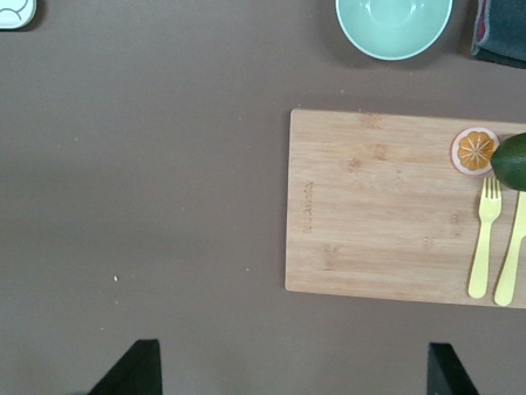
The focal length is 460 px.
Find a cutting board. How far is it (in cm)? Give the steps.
Pixel: (384, 212)
Edge pixels: (417, 300), (430, 117)
Apparent size = √((430 - 417)² + (300 - 117)²) = 183 px
Actual size ≈ 23.6 cm
Depth = focal length × actual size / apparent size = 460 × 23.6 / 183 = 59.3 cm
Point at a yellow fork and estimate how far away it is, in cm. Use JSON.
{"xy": [491, 203], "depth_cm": 54.5}
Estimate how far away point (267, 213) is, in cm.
59.0
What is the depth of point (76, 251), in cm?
62.1
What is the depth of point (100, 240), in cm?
61.5
